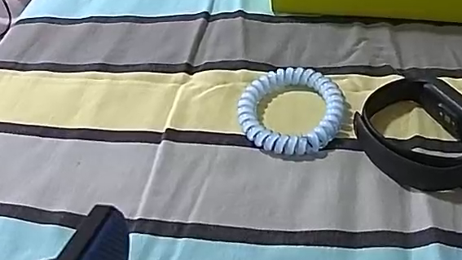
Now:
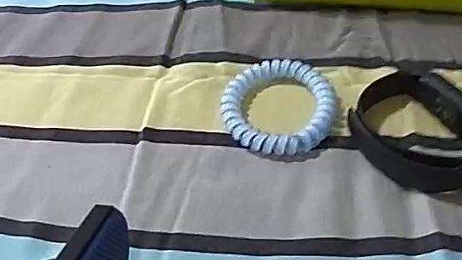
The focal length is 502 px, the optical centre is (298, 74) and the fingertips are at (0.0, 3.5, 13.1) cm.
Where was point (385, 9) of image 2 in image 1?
[397, 20]
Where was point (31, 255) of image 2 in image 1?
[56, 242]
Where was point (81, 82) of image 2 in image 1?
[110, 87]
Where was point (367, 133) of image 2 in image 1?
[371, 135]
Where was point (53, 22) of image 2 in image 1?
[85, 32]
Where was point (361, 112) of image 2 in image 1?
[366, 116]
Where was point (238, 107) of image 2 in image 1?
[254, 111]
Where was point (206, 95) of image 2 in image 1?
[225, 100]
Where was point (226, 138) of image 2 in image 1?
[241, 138]
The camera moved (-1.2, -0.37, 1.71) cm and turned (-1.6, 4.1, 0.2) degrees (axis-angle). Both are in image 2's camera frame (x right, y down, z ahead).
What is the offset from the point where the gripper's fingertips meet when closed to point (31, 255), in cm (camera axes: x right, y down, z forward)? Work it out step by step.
Same point in image 1: (56, 242)
Lens distortion: too large to triangulate
Depth ≈ 16.9 cm
Right of the camera ≈ -10.6 cm
Down from the camera ≈ 7.2 cm
Offset = (right, down, depth) - fingertips = (-10.6, 7.2, 16.9) - (0.0, 3.5, 13.1) = (-10.6, 3.7, 3.8) cm
Would closing now pinch that exact spot? no
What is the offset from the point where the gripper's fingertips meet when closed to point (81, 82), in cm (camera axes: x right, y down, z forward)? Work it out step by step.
Same point in image 1: (110, 87)
Lens distortion: too large to triangulate
Depth ≈ 24.2 cm
Right of the camera ≈ -11.2 cm
Down from the camera ≈ 0.4 cm
Offset = (right, down, depth) - fingertips = (-11.2, 0.4, 24.2) - (0.0, 3.5, 13.1) = (-11.2, -3.1, 11.1) cm
Would closing now pinch that exact spot? no
